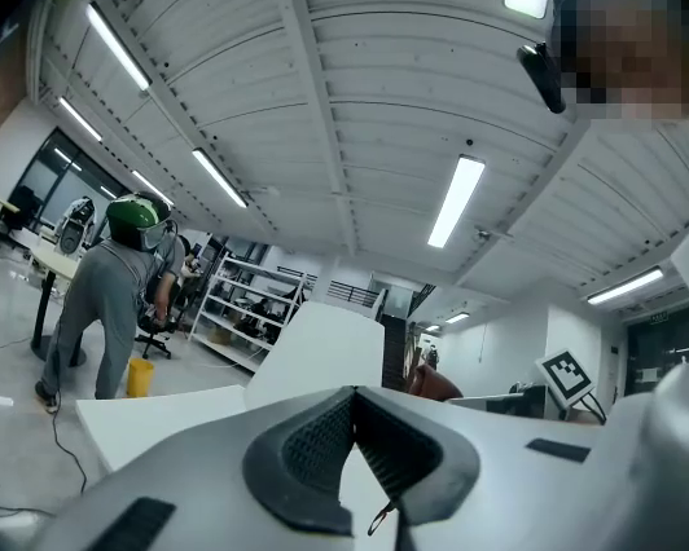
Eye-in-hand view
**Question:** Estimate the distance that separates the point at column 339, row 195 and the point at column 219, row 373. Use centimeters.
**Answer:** around 297.4 cm

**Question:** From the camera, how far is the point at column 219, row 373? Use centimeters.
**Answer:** around 238.0 cm

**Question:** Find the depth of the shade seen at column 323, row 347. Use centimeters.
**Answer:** around 24.4 cm

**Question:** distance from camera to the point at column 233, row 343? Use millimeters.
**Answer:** around 3727 mm

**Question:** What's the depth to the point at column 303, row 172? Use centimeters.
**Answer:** around 247.2 cm

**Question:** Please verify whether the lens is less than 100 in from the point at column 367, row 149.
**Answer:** yes

